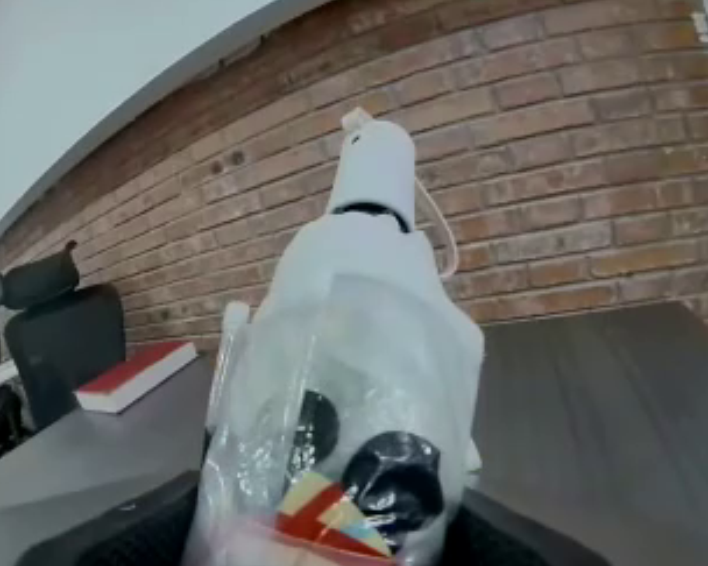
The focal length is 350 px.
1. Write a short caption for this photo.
White device and plastic packaging before a brick wall
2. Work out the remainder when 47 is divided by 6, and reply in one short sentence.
The remainder is 5, because 6 times 7 is 42.
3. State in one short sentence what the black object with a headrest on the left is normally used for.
It is a chair, normally used for sitting on.
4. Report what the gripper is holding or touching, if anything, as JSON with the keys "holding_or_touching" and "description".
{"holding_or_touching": true, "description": "clear plastic packaging with black, red and yellow markings"}
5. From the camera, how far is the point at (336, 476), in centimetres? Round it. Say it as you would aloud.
six centimetres
